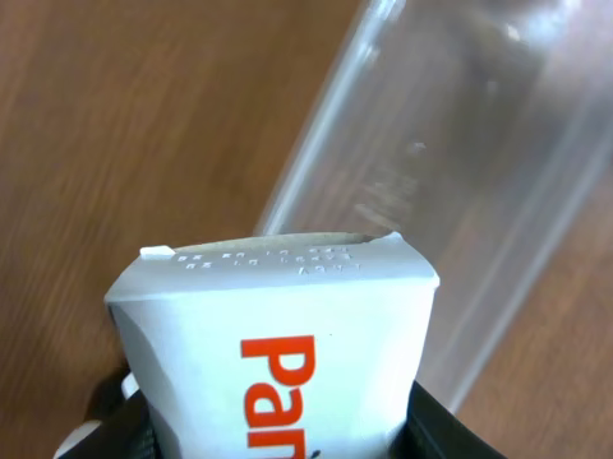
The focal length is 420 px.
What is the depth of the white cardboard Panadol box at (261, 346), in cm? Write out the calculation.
True span ≈ 4.9 cm
Edges: (124, 346), (422, 346)
Span in the image = 422 - 124 = 298 px
Distance from the camera = focal length · true span / span in the image = 420 · 4.9 / 298 = 6.9 cm
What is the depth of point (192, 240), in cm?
31.4
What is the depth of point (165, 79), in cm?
30.4
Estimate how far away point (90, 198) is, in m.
0.318
